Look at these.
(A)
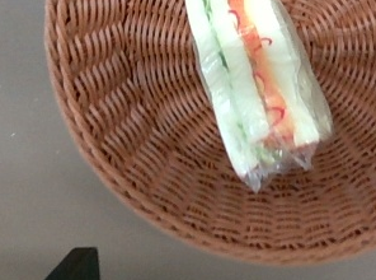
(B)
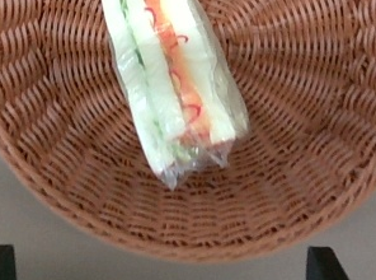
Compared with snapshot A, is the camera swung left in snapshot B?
No.
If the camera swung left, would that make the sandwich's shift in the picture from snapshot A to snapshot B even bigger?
No.
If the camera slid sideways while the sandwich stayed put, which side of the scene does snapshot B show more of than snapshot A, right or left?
Right.
